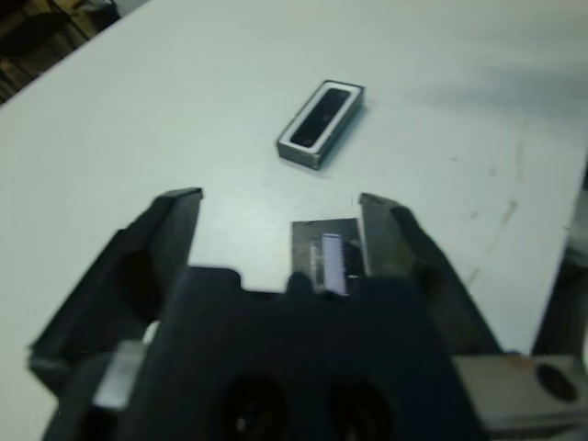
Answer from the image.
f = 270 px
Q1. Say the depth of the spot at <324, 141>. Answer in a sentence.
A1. From the lens, the spot at <324, 141> is about 25.8 centimeters away.

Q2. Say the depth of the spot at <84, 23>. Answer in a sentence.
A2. From the lens, the spot at <84, 23> is about 226.7 centimeters away.

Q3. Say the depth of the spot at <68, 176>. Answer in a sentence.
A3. From the lens, the spot at <68, 176> is about 33.9 centimeters away.

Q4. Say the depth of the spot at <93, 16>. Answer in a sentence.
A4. From the lens, the spot at <93, 16> is about 227.9 centimeters away.

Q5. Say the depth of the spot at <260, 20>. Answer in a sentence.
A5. From the lens, the spot at <260, 20> is about 44.8 centimeters away.

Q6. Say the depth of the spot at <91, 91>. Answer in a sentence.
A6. From the lens, the spot at <91, 91> is about 43.7 centimeters away.

